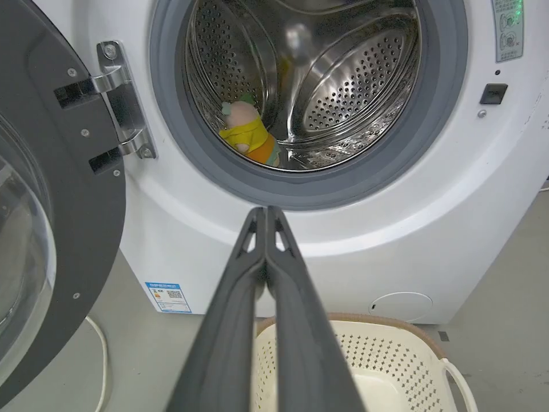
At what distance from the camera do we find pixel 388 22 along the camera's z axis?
0.565 meters

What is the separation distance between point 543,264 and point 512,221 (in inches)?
19.28

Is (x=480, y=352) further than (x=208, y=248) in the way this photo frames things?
Yes

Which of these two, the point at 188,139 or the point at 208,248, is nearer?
the point at 188,139

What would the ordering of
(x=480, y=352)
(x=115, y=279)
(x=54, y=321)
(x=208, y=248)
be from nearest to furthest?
1. (x=54, y=321)
2. (x=208, y=248)
3. (x=480, y=352)
4. (x=115, y=279)

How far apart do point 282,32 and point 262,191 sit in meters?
0.409

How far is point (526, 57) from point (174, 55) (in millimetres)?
363

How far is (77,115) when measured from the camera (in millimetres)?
269

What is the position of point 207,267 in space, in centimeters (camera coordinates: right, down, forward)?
(-11.8, 10.9, 49.5)

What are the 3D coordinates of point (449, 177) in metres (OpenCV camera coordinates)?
(0.227, -0.037, 0.361)

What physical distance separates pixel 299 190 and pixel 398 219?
152 mm

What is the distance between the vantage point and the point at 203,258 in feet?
1.569

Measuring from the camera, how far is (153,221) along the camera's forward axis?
43.1 cm

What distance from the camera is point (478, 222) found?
0.382m

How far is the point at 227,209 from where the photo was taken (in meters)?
0.432

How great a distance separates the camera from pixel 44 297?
23.6 cm

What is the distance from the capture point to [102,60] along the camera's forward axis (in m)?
0.296

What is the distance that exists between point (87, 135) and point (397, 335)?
1.680 feet

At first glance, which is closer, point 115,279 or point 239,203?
point 239,203

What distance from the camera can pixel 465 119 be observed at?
314 mm

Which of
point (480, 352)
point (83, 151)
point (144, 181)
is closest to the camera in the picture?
point (83, 151)

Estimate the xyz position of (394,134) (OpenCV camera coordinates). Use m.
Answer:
(0.158, -0.094, 0.368)

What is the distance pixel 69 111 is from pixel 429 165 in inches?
16.15
